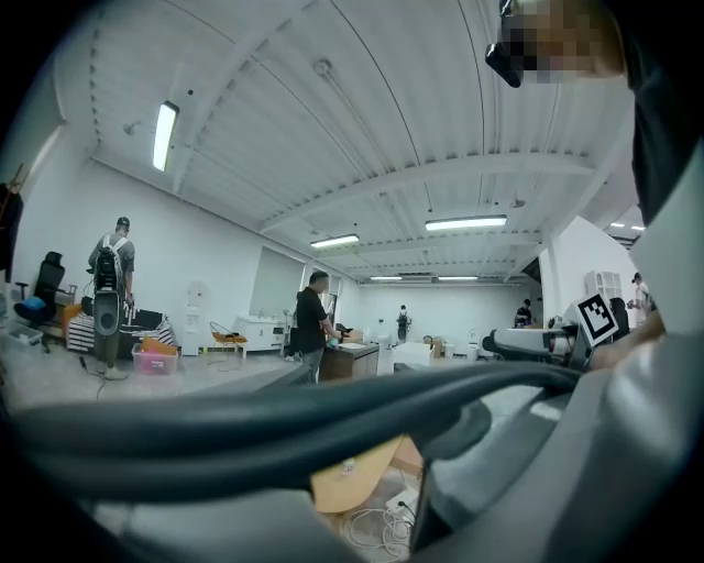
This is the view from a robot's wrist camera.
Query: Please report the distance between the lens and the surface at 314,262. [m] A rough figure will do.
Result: 5.1 meters from the camera.
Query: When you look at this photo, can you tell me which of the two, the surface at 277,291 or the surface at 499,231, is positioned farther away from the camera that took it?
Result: Probably the surface at 277,291.
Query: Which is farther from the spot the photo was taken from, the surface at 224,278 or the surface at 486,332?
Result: The surface at 486,332 is the farther one.
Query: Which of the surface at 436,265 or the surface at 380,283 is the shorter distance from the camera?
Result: Should be the surface at 436,265.
